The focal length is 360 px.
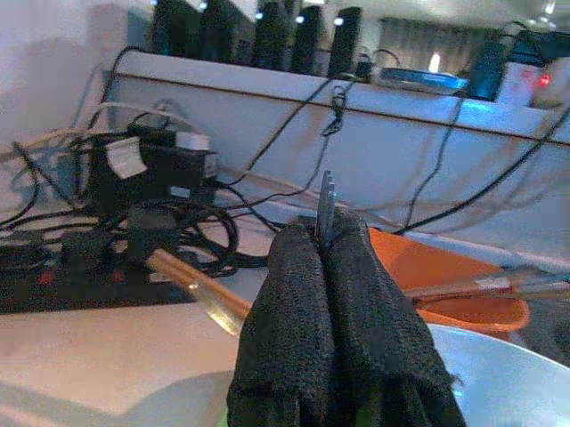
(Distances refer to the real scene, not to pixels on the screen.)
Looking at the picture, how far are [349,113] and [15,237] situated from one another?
1.430 feet

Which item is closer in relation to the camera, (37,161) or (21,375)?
(21,375)

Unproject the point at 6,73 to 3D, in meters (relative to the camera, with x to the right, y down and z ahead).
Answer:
(-0.352, -0.179, 0.448)

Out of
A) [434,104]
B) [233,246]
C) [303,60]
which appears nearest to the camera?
[233,246]

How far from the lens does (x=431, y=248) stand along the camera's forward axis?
0.413 m

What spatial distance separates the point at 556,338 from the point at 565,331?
0.110 ft

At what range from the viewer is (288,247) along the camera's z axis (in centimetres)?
8.4

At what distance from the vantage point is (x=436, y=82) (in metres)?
0.454

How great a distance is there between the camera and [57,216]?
18.91 inches

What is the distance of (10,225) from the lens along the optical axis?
432 millimetres

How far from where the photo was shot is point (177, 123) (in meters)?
0.597

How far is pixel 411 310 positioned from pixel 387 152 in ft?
1.635

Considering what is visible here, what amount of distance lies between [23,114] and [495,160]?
651 mm

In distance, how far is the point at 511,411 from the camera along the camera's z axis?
7.84 inches

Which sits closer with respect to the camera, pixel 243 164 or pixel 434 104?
pixel 434 104

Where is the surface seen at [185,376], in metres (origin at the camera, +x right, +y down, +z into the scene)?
(-0.070, 0.112, 0.248)

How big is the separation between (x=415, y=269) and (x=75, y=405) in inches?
13.29

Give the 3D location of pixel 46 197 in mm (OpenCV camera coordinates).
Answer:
(-353, -27, 524)

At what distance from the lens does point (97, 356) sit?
0.255 metres

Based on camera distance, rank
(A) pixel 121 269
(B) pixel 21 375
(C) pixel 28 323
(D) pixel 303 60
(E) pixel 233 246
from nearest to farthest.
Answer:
(B) pixel 21 375
(C) pixel 28 323
(A) pixel 121 269
(E) pixel 233 246
(D) pixel 303 60

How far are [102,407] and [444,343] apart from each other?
0.693 feet

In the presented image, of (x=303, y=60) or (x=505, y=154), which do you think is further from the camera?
(x=303, y=60)

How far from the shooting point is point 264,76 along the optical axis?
0.541 metres
